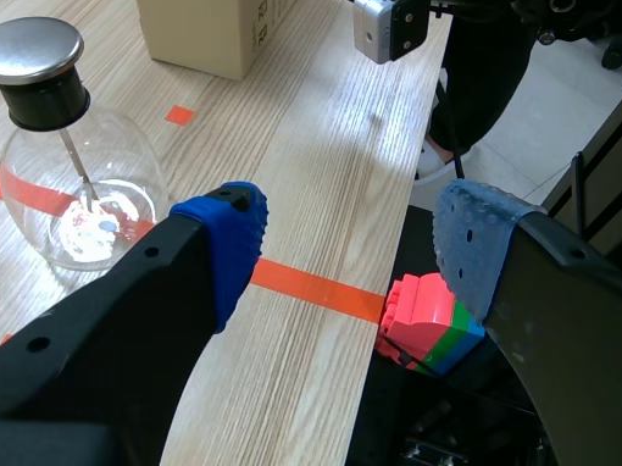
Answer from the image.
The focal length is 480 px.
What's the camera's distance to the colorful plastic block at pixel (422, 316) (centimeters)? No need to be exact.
27 cm

